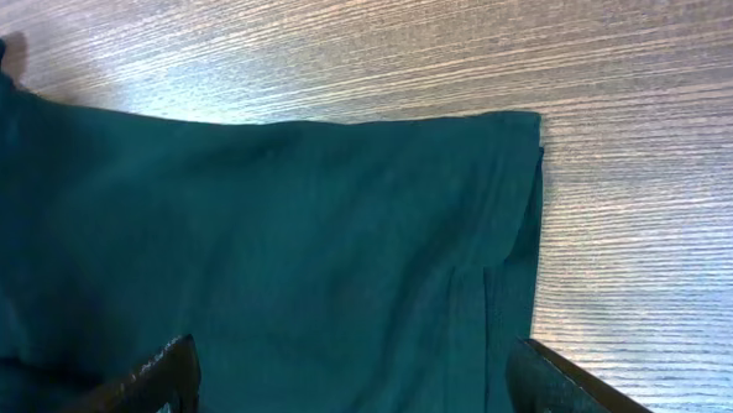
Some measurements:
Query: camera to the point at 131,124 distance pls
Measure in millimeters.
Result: Approx. 267 mm
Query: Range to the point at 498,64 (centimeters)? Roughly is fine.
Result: Approx. 20 cm
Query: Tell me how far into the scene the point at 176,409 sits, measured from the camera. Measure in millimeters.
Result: Approx. 82 mm
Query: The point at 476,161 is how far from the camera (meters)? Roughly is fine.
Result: Approx. 0.20 m
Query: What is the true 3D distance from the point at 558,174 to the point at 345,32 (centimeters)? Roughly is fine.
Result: Approx. 14 cm
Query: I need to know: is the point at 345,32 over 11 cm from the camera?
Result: Yes
